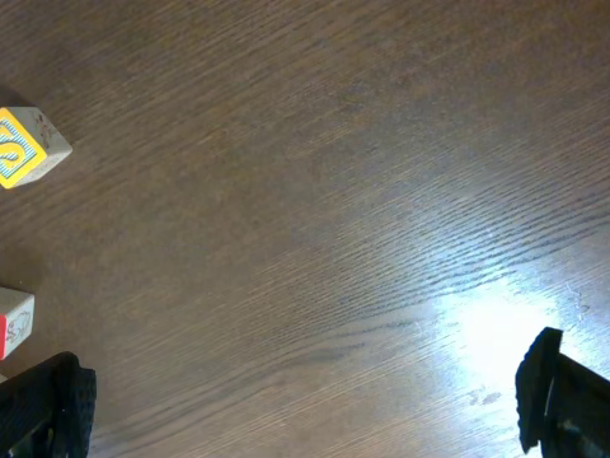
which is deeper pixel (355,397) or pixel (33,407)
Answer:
pixel (355,397)
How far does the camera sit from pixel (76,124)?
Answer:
about 228 millimeters
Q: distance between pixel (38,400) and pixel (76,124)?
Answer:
about 198 millimeters
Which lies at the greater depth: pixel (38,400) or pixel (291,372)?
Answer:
pixel (291,372)
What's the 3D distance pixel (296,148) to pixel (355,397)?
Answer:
about 181 millimeters
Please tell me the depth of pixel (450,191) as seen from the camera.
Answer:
about 260 millimeters
